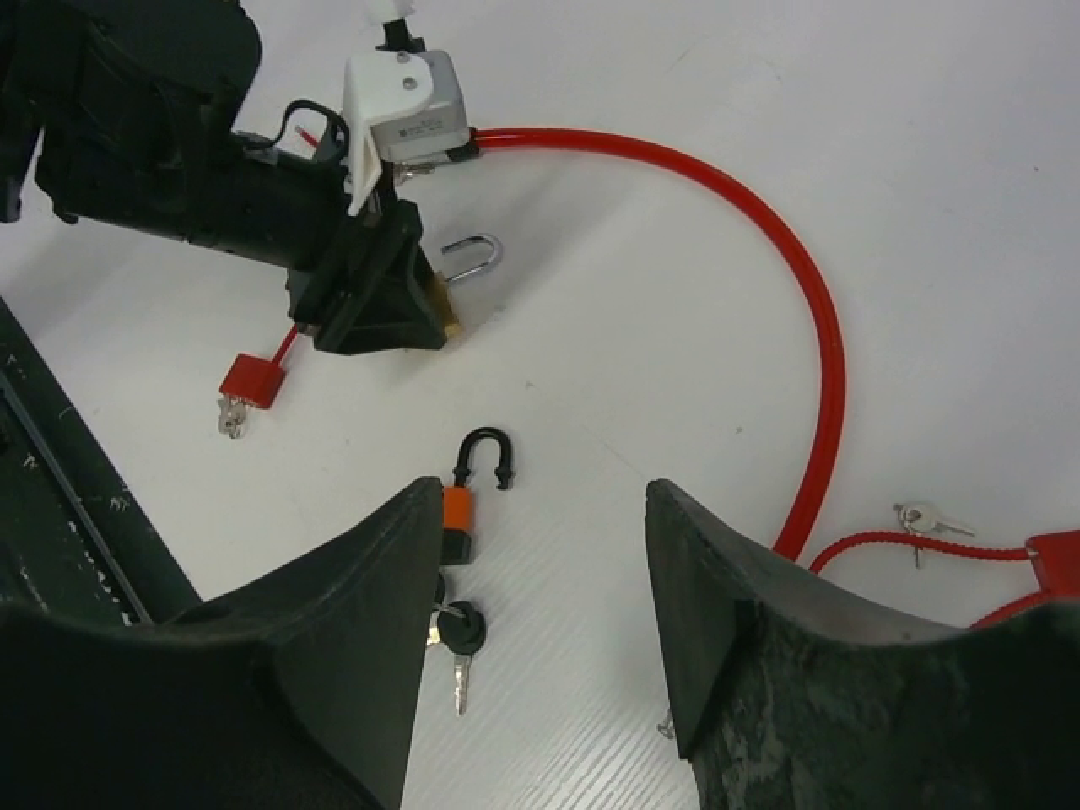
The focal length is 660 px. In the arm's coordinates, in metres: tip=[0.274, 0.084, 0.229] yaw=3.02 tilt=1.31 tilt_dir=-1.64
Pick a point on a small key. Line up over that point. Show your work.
Small key: pixel (463, 625)
Going straight down, the gripper lands at: (643, 620)
Error right in the image ~ -0.094 m
Error up in the image ~ -0.001 m
Image right, in the arm's axes = (cos(yaw), sin(yaw)) = (cos(3.02), sin(3.02)) = (-0.993, 0.121)
Image up, in the arm's axes = (-sin(yaw), cos(yaw)) = (-0.121, -0.993)
Move = error right * image right + error up * image up = -0.094 * (-0.993, 0.121) + (-0.001) * (-0.121, -0.993) = (0.093, -0.010) m
Goal = tip + move = (0.274, 0.084) + (0.093, -0.010) = (0.367, 0.074) m
Length of the move = sqrt(0.093**2 + (-0.010)**2) = 0.094 m
Lined up to begin with (within 0.02 m)? 0.094 >= 0.02, so no
